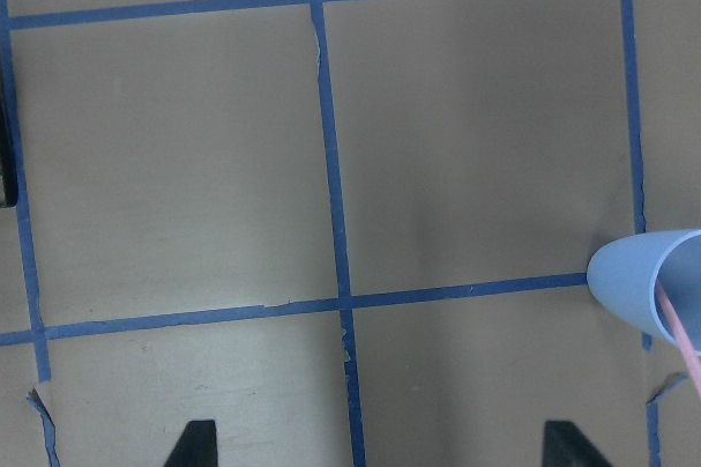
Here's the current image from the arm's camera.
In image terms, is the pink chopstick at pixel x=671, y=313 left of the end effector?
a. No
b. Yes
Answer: a. No
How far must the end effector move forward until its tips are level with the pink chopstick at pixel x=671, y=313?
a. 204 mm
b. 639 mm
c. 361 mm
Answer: a. 204 mm
